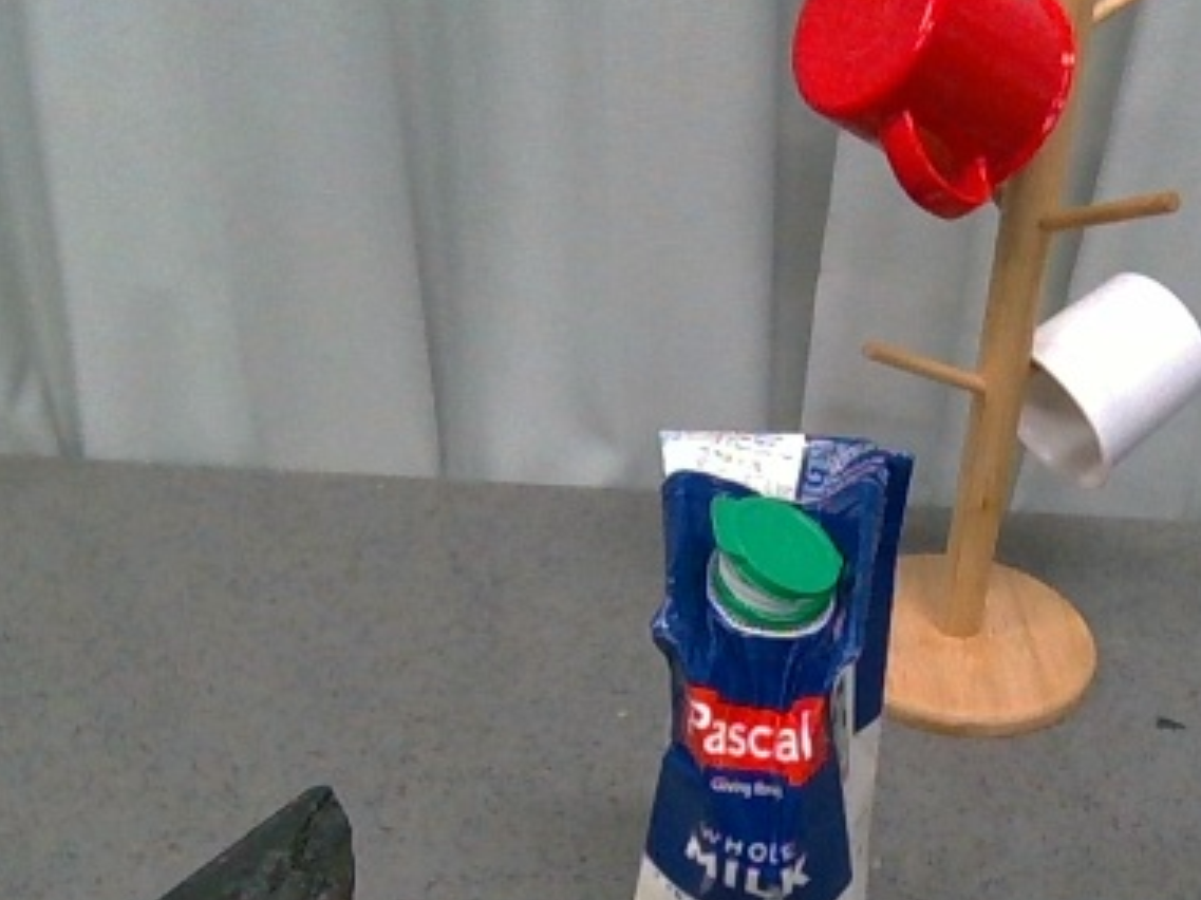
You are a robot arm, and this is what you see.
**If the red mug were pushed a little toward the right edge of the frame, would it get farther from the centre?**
Yes

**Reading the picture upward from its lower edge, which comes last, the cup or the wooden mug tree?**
The cup

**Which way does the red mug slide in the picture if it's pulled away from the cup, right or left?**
Left

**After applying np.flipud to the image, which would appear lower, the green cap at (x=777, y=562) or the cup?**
The cup

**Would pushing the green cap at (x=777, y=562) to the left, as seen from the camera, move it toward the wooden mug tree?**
No

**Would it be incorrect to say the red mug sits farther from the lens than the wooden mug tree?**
Yes

